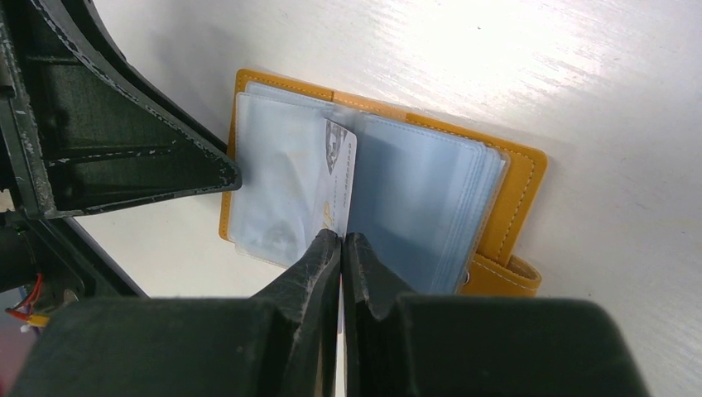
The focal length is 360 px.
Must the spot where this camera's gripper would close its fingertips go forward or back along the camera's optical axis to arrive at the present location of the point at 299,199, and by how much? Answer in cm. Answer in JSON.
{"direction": "forward", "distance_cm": 3.7}

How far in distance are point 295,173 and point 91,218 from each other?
0.804 ft

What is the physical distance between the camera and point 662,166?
0.406 feet

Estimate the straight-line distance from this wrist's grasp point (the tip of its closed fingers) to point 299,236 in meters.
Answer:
0.05

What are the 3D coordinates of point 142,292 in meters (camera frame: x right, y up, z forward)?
(-0.176, -0.082, 0.303)

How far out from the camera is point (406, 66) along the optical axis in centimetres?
15.9

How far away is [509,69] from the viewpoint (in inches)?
5.52

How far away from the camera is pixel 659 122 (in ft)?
0.40

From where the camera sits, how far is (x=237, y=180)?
0.626 ft

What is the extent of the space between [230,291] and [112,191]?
0.357 ft

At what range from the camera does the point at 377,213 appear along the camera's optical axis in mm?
159

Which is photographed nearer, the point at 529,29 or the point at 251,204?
the point at 529,29

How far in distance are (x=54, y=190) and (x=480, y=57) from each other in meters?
0.18

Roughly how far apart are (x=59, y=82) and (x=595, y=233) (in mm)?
222

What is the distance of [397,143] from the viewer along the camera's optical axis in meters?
0.15

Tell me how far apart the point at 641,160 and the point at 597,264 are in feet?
0.14

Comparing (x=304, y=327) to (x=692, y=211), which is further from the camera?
(x=692, y=211)

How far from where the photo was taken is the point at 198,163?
0.589ft

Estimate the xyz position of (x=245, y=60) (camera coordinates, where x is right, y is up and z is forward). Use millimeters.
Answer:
(-58, 77, 200)

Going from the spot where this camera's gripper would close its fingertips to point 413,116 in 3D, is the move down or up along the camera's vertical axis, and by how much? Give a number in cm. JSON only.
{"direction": "up", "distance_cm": 5.5}

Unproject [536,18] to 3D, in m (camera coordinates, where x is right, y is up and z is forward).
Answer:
(0.071, 0.067, 0.132)

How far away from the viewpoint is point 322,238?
13.3cm

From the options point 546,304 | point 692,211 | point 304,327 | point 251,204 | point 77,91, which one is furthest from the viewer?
point 251,204

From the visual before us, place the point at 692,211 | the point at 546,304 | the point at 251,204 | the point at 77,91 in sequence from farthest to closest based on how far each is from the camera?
the point at 251,204 → the point at 77,91 → the point at 692,211 → the point at 546,304

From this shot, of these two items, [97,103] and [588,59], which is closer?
[588,59]

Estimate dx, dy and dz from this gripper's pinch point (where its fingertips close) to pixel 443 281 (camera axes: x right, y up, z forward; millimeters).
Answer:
(43, -18, 2)

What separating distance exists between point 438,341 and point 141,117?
17.2 centimetres
